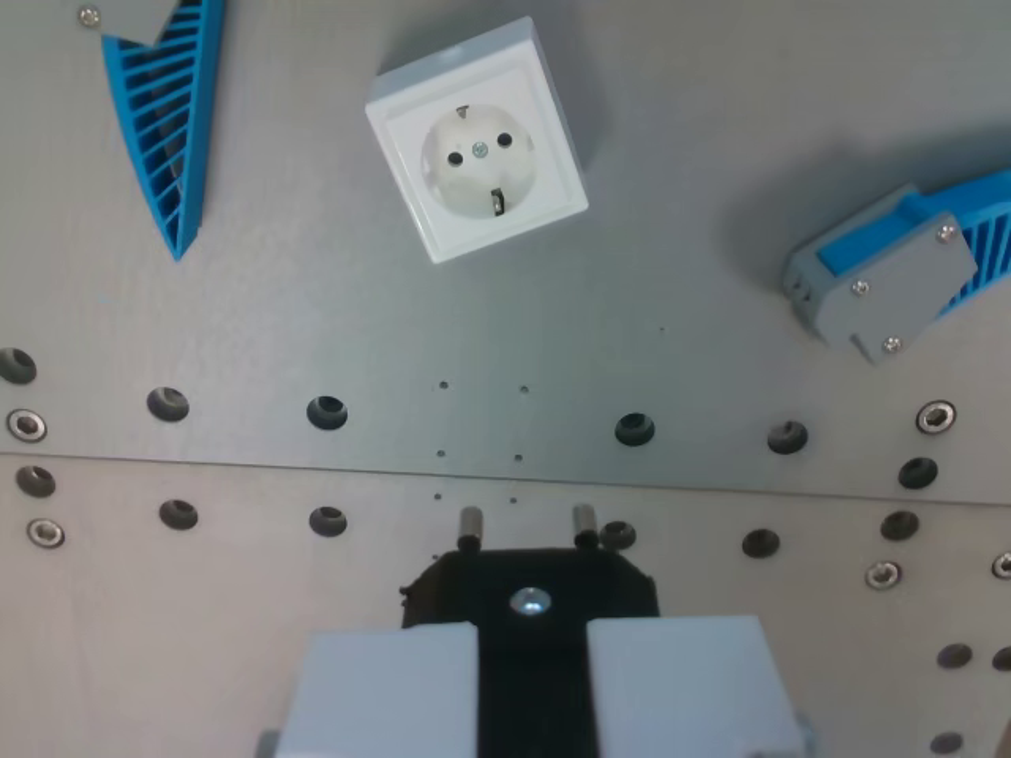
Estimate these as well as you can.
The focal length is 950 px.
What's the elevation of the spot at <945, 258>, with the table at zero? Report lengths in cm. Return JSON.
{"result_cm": 4.0}
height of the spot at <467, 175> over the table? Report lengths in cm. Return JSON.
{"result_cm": 3.4}
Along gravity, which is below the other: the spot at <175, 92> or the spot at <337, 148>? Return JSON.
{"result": "spot at <337, 148>"}
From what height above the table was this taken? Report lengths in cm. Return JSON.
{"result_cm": 37.8}
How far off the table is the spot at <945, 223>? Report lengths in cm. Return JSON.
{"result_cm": 3.9}
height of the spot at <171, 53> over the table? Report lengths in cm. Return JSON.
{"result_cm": 2.9}
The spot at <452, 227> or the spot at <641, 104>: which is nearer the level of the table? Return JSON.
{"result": "spot at <641, 104>"}
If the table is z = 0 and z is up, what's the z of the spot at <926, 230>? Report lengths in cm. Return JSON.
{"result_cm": 4.0}
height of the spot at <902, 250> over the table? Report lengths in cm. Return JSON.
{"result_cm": 4.1}
